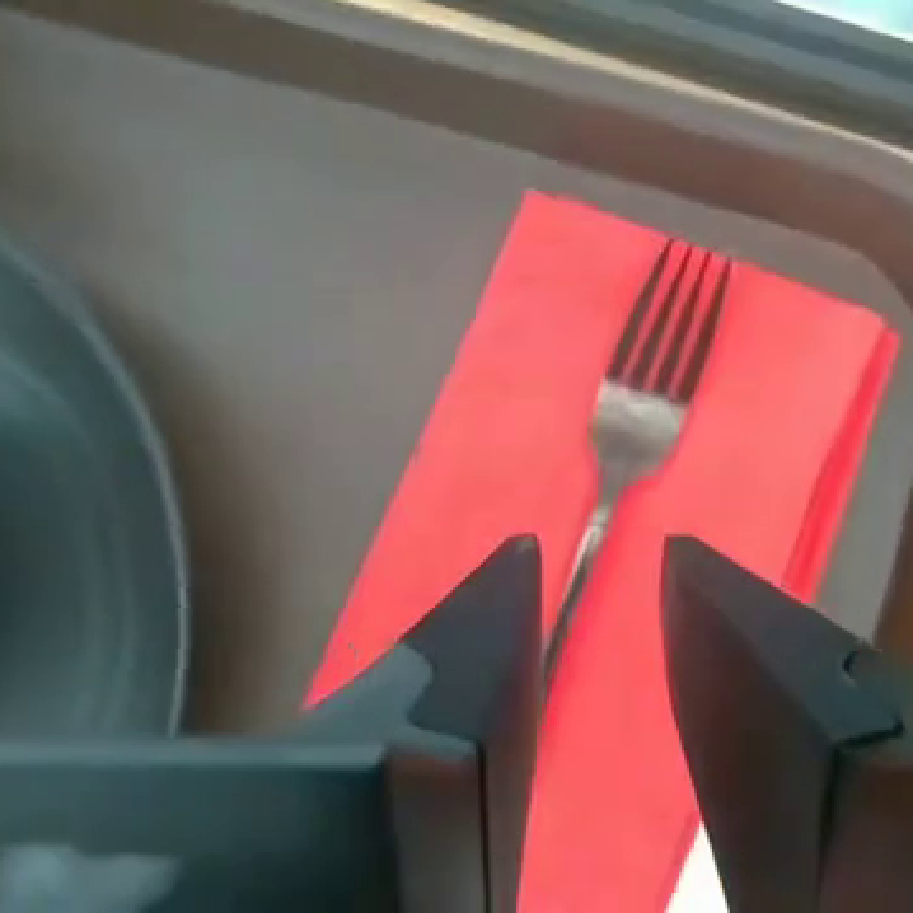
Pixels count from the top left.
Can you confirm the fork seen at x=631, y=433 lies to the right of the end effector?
yes
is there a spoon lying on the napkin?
no, there's no spoon there
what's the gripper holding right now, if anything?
it doesn't seem to be holding anything, as its jaws are open.
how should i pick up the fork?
grip it by the narrow handle and keep clear of the tines.
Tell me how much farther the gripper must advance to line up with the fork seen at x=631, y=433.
approx. 0.130 m
